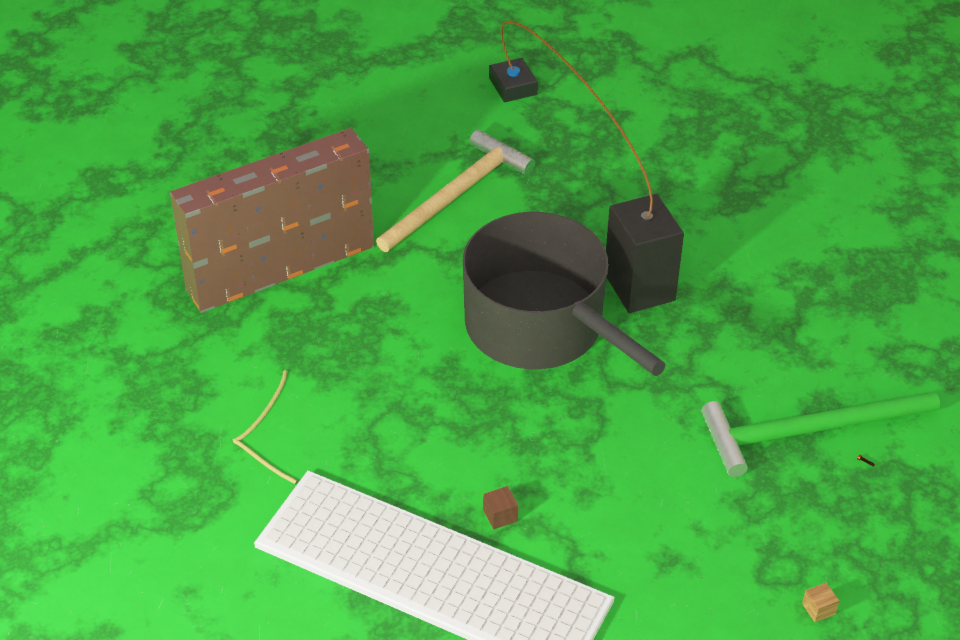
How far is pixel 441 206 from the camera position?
2579 mm

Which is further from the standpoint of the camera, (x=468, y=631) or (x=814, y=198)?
(x=814, y=198)

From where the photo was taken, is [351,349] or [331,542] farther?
[351,349]

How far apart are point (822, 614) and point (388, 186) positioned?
3.161ft

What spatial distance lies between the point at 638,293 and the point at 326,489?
1.766 feet

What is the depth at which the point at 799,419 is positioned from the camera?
227.8 cm

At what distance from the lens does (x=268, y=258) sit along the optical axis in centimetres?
243.9

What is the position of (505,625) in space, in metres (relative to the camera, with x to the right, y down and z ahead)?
(0.031, 0.366, 2.059)

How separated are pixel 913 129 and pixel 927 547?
0.831 m

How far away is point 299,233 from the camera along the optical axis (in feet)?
8.000

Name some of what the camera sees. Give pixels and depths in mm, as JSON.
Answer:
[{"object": "hammer", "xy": [803, 424], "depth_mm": 2275}, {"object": "keyboard", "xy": [428, 568], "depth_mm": 2116}]

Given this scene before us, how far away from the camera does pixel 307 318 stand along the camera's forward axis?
2.436 m

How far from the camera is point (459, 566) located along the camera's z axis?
83.41 inches

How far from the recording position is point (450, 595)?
208.9 cm

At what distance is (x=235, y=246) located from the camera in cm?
239.0

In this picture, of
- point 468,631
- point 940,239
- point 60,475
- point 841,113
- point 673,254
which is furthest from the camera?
point 841,113

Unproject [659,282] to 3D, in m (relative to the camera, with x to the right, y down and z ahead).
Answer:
(0.253, -0.053, 2.421)

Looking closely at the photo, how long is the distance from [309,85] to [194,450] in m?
0.778
